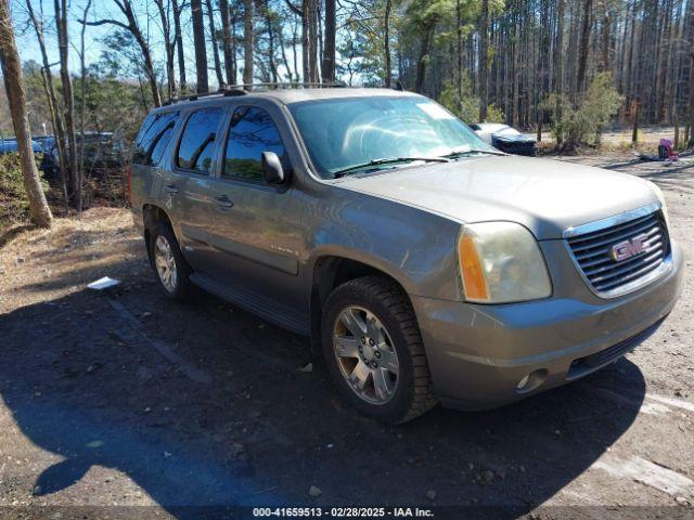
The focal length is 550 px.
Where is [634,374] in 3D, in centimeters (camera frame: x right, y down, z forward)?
(188, 75, 358)

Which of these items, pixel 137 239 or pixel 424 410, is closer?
pixel 424 410

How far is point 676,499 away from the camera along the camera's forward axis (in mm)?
2486

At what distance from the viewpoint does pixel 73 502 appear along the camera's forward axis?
9.02 feet

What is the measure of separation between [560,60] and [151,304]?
100 ft

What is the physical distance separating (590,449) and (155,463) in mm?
2342

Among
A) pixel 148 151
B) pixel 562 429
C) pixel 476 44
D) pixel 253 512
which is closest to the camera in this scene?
pixel 253 512

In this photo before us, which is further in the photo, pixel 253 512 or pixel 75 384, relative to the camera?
pixel 75 384

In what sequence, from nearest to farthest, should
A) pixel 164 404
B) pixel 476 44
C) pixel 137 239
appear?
pixel 164 404 < pixel 137 239 < pixel 476 44

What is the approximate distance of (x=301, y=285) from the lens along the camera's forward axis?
11.8ft

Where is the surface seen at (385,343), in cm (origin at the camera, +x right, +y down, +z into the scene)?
(21, 47, 305)

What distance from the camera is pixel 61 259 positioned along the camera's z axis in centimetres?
812

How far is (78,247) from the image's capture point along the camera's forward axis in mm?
8789

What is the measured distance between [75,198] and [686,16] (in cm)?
4551

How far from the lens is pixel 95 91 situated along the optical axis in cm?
2897

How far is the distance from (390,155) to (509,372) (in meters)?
1.79

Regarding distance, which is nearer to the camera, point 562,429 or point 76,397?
point 562,429

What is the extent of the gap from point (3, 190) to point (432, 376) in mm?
12336

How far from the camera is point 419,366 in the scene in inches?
112

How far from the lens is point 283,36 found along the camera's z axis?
38250 mm

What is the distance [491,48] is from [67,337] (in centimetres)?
3606

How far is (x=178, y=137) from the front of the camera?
16.8 ft

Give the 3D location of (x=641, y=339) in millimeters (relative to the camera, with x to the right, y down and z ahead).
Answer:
(1640, 444, 3053)
